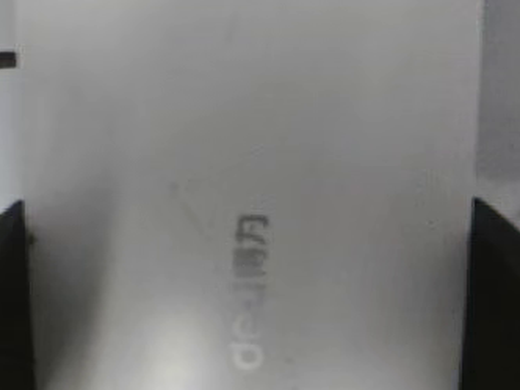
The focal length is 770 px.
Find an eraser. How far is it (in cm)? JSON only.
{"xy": [248, 168], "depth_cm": 10.9}
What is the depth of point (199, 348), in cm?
11.2
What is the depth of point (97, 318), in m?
0.112
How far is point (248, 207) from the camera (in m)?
0.109
